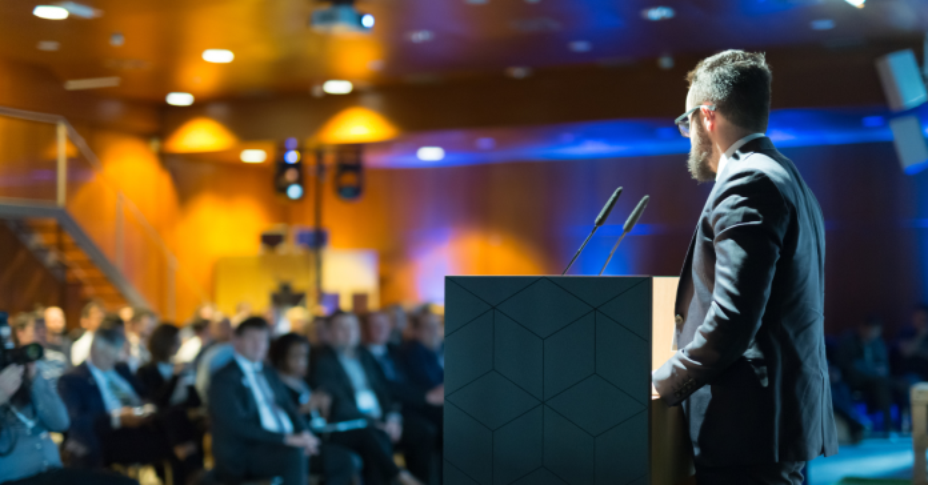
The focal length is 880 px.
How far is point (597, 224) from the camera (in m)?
1.879
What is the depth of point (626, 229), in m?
1.874
